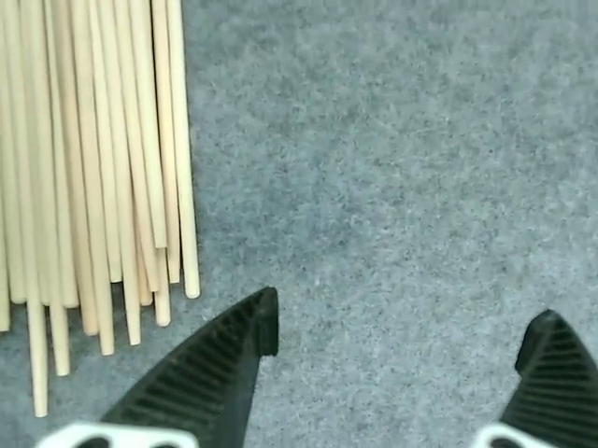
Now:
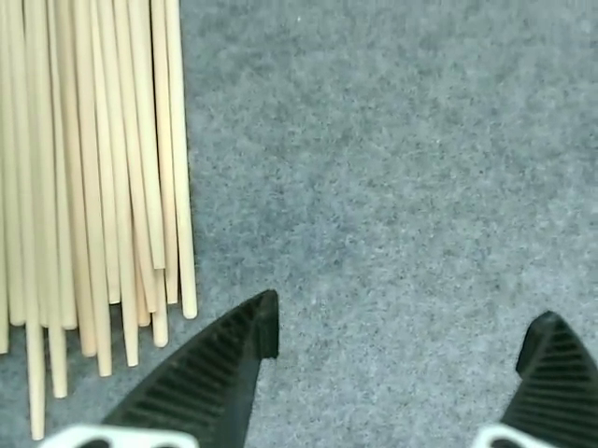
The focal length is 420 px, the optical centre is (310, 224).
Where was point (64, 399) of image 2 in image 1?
[67, 376]
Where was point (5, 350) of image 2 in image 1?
[6, 328]
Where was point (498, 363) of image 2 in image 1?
[503, 345]
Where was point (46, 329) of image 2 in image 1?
[47, 307]
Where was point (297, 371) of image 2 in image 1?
[300, 352]
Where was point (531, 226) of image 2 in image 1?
[540, 207]
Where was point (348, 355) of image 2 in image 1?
[352, 336]
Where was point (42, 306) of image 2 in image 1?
[43, 285]
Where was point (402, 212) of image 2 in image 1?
[408, 192]
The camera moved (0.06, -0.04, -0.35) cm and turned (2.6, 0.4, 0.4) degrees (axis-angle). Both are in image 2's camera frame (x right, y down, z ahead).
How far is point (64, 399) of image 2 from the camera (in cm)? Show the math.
In image 1: (67, 376)
Lens distortion: small
Without the rotation = (67, 376) rotated by (-2.6, -0.4, -0.4) degrees = (60, 400)
Disparity in x = 60 - 64 = -4 px, too small to triangulate
Estimated depth: about 16.9 cm
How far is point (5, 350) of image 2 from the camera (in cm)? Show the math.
In image 1: (6, 328)
Lens distortion: small
Without the rotation = (6, 328) rotated by (-2.6, -0.4, -0.4) degrees = (-2, 351)
Disparity in x = -2 - 5 = -7 px, too small to triangulate
Estimated depth: about 16.4 cm
